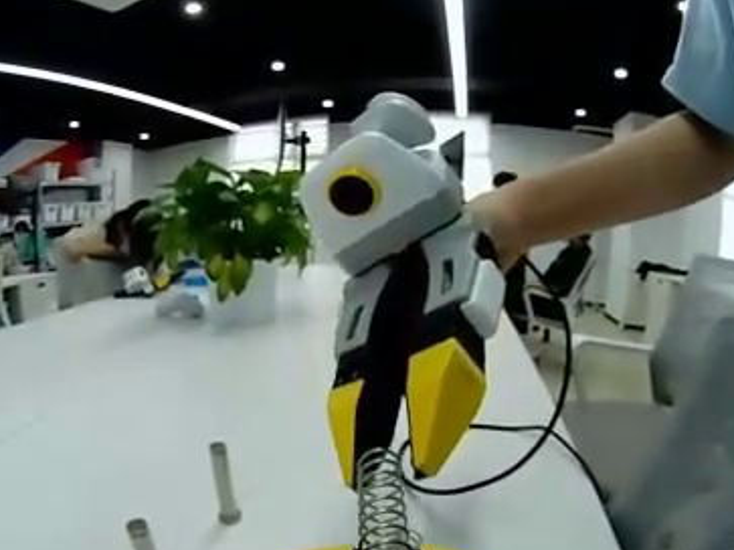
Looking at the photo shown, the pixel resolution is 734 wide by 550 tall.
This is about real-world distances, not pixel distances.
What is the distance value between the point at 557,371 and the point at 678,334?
185.4 centimetres

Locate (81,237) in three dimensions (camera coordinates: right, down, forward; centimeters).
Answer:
(-105.4, -18.6, 132.9)

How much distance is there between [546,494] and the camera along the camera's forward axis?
0.879 ft

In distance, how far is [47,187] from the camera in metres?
4.322

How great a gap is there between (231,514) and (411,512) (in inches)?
4.90

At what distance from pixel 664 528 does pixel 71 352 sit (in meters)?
0.845

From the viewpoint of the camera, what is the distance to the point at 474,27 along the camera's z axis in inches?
133.92

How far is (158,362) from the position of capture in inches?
22.72

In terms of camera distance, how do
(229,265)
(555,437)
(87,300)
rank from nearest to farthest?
1. (555,437)
2. (229,265)
3. (87,300)

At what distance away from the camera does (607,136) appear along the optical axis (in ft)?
16.140

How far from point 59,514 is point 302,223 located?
2.265ft

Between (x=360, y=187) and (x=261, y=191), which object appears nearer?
(x=360, y=187)

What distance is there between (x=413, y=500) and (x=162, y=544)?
0.586ft

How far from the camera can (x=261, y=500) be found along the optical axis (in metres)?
0.267

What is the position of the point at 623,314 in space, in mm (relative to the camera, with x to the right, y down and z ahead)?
(2779, 331, 4020)

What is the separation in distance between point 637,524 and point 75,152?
6837mm

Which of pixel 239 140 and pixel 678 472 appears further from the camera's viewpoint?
pixel 239 140

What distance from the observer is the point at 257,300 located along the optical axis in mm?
812

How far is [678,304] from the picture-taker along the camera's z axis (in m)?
1.039

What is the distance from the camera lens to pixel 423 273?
0.225 meters

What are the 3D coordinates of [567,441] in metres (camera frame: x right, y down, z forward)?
(0.188, 0.151, 0.345)

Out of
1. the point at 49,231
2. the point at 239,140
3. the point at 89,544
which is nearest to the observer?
the point at 89,544

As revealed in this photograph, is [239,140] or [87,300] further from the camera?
[239,140]
